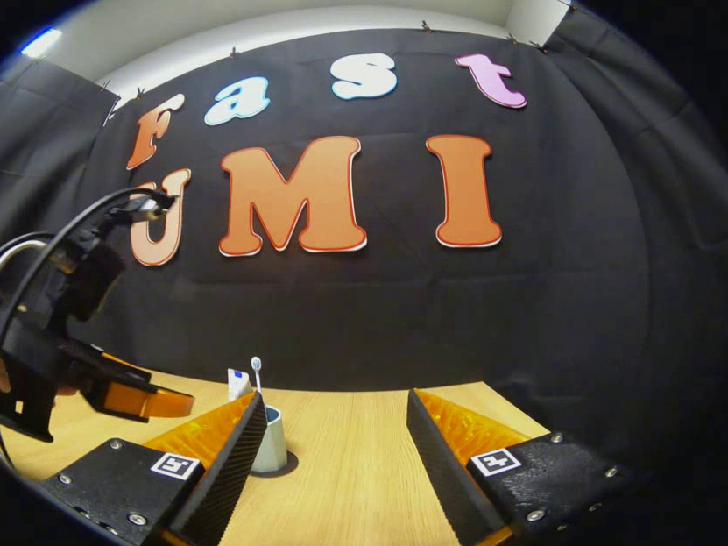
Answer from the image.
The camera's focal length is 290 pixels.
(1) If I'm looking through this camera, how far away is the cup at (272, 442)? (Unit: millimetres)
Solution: About 319 millimetres from the camera.
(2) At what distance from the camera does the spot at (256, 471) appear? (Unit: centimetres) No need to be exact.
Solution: About 30 centimetres from the camera.
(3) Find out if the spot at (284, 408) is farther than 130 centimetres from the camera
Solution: No
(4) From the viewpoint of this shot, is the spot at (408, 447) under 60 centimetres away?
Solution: Yes
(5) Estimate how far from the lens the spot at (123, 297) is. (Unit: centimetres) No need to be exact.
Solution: I'd say 73 centimetres.
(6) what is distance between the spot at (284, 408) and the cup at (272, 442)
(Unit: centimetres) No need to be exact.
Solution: Best guess: 26 centimetres.
